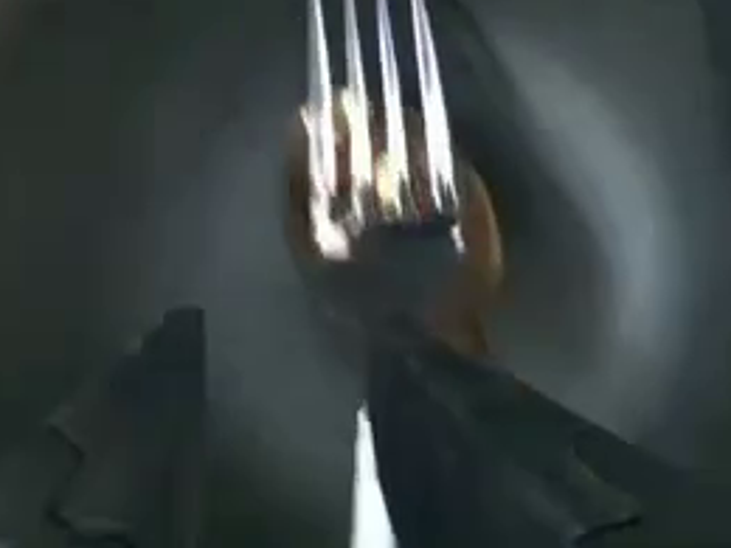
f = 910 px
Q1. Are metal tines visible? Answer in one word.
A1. Yes

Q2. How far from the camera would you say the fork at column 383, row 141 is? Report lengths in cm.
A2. around 16 centimetres

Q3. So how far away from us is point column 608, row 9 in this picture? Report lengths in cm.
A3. around 15 centimetres

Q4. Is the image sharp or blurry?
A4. The image is blurry.

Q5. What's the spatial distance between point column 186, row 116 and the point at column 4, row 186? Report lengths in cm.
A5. around 4 centimetres

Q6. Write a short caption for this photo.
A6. A shiny fork in front of a brownish-orange object on a dark surface, seen from a gripper's camera.

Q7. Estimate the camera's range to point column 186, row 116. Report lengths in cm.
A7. around 17 centimetres

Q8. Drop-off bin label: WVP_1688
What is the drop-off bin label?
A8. The drop-off bin label is WVP_1688.

